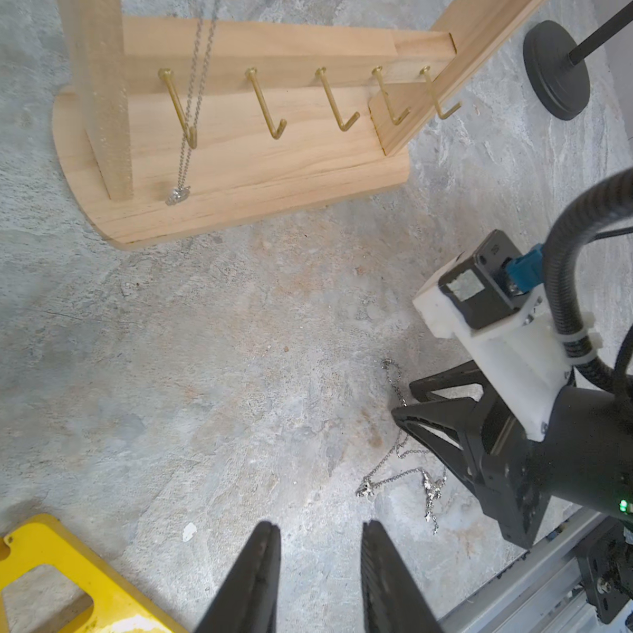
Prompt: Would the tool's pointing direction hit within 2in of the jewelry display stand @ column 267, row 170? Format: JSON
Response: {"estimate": false}

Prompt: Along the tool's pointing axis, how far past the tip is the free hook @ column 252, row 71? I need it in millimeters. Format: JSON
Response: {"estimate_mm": 135}

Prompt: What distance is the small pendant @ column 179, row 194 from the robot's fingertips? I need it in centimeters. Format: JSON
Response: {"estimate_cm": 18.4}

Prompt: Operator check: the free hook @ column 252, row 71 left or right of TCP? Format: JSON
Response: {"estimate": "left"}

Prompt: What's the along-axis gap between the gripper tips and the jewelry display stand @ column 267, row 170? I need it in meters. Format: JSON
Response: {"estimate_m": 0.200}

